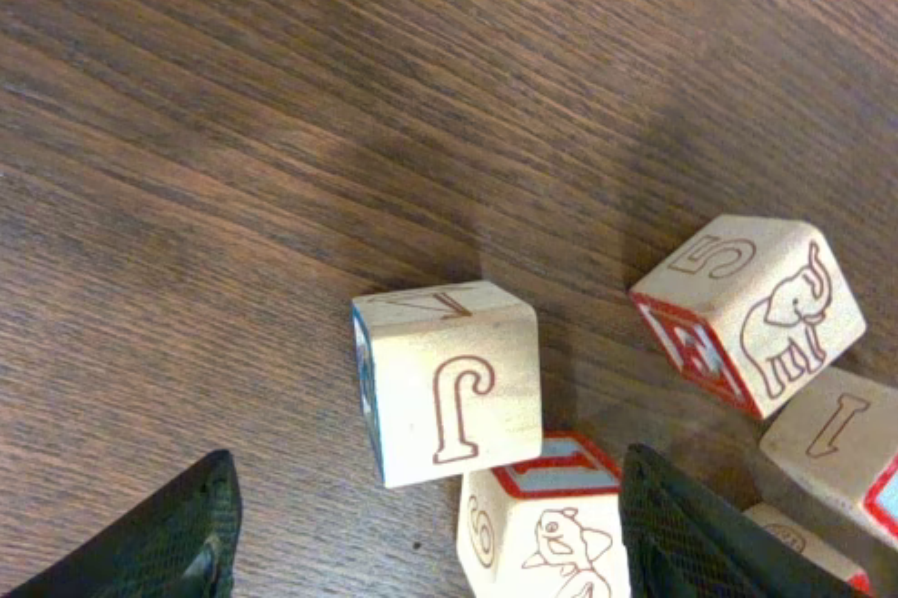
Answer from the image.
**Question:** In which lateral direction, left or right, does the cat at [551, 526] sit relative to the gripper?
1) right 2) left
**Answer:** 1

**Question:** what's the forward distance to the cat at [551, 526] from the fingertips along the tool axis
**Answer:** 1.8 centimeters

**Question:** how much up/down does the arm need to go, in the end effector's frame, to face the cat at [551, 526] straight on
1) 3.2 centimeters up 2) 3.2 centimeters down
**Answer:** 2

